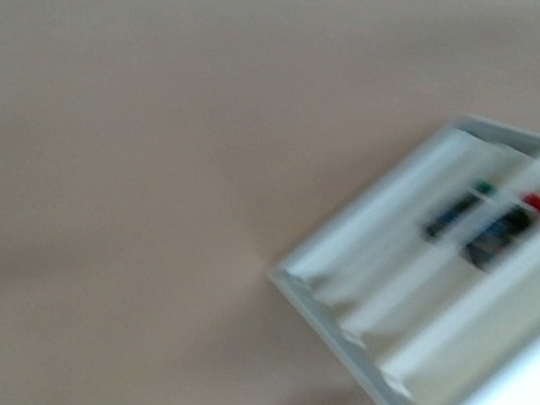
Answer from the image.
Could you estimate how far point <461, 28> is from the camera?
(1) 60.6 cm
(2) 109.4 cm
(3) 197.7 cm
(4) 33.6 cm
(1)

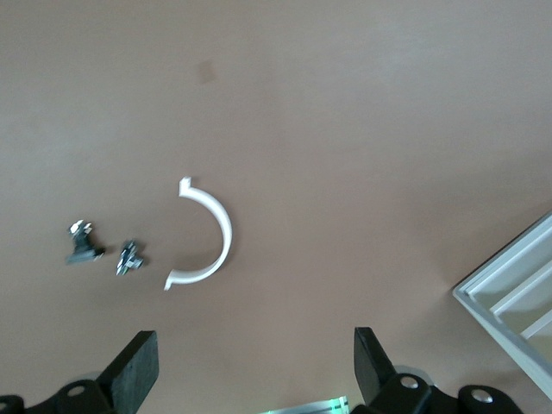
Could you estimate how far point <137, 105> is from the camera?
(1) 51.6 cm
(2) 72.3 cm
(1)

